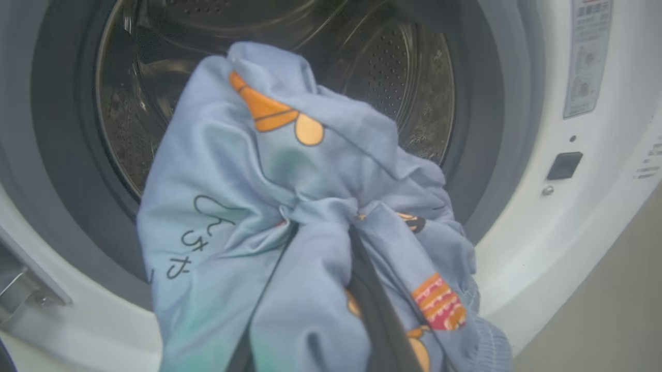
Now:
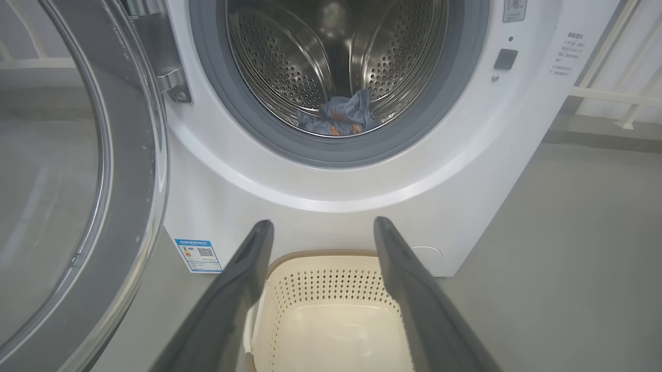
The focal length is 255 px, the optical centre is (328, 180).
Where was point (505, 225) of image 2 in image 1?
hidden
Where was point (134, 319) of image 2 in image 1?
out of view
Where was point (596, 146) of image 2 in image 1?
hidden
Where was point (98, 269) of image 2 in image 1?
out of view
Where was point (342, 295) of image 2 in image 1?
out of view
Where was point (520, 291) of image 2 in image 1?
out of view
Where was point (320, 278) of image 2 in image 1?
out of view
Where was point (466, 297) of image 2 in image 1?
out of view
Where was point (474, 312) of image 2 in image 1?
out of view
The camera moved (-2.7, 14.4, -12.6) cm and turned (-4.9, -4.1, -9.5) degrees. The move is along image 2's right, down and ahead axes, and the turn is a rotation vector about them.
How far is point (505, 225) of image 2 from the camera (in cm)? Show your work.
In image 1: hidden, so can't triangulate
Depth ≈ 67.4 cm
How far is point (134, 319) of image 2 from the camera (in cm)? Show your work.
In image 1: out of view, so can't triangulate
Depth ≈ 46.4 cm
